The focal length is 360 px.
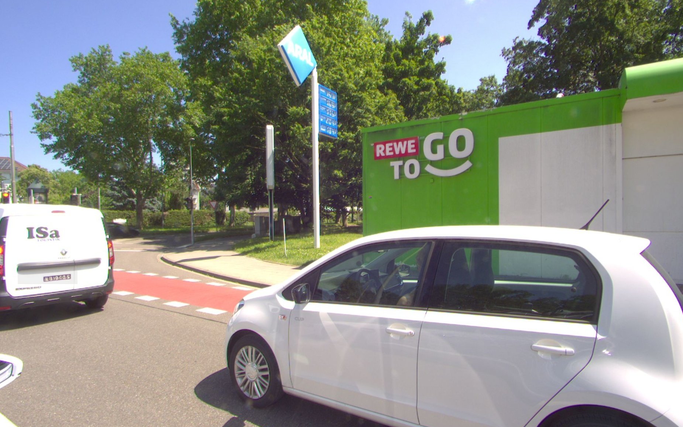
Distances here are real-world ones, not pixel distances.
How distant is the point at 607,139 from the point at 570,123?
2.42ft

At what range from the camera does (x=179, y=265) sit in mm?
12734

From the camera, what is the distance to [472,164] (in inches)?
339

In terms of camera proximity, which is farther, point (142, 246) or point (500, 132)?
point (142, 246)

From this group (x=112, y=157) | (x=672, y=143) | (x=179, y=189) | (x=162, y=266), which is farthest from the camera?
(x=179, y=189)

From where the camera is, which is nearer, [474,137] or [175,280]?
[474,137]

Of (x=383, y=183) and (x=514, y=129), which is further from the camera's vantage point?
(x=383, y=183)

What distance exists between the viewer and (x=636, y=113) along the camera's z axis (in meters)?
7.22

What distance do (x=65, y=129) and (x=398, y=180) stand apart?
3917 cm

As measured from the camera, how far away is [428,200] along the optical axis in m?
9.28

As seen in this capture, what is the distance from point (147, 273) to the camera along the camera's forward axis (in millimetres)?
10803

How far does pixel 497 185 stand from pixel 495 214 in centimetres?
63

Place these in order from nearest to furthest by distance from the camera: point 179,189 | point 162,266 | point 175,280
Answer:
1. point 175,280
2. point 162,266
3. point 179,189

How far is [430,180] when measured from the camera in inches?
364

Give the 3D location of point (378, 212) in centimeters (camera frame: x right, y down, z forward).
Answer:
(104, -1, 1005)

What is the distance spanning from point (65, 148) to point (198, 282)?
3714 centimetres

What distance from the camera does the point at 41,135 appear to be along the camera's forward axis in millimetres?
34107

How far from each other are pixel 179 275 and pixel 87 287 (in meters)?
4.49

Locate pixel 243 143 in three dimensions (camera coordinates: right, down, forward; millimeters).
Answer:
(-6746, -4638, 25233)

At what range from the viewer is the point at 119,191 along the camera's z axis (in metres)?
56.4

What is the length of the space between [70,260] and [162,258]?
1060 centimetres

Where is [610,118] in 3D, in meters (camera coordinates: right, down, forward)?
(5.39, -1.83, 7.26)

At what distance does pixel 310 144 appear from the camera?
1741cm
